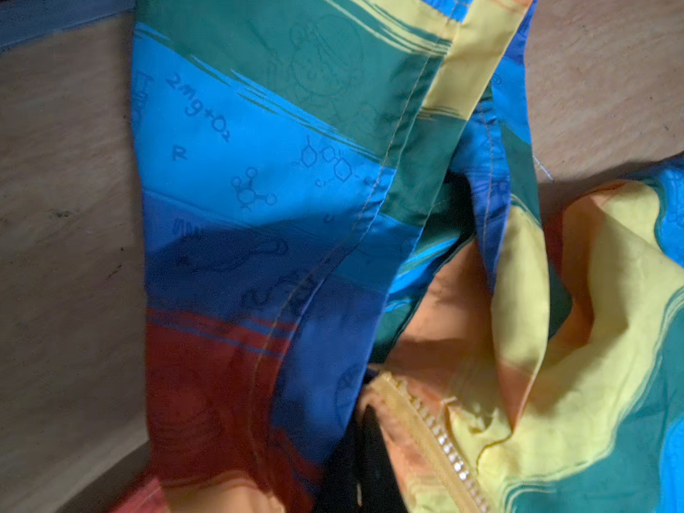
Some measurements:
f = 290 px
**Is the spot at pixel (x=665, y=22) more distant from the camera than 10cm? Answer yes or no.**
Yes.

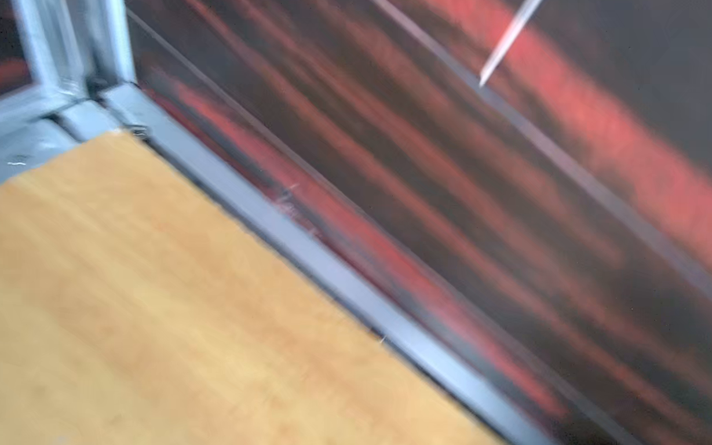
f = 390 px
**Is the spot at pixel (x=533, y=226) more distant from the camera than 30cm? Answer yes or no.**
No.

